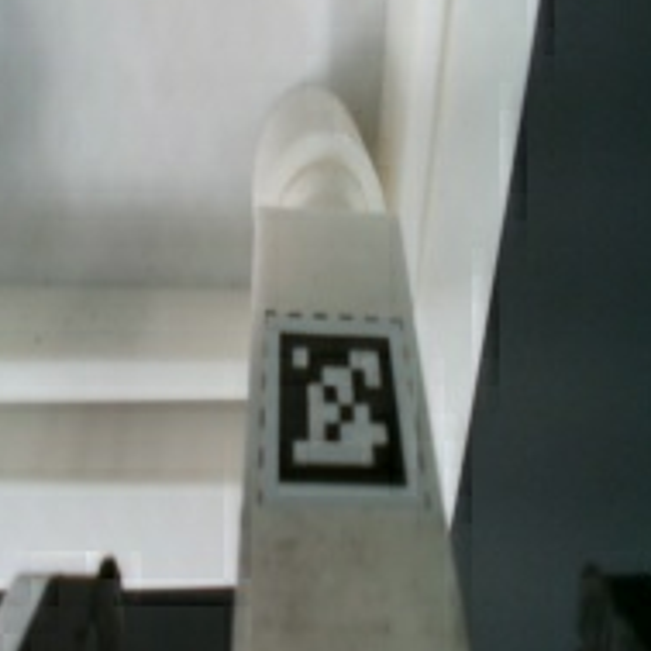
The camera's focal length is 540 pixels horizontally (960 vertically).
From the lens, the point at [521, 614] is about 8 inches away.
From the viewpoint of this photo, the point at [373, 583] is 3 inches away.
The distance from the camera to the point at [94, 232] is 6 inches.
Of the point at [370, 456] and the point at [36, 232], nearest the camera position is the point at [370, 456].
Measured in 3D, the distance from the point at [36, 232] to the point at [521, 614] is 7 inches.
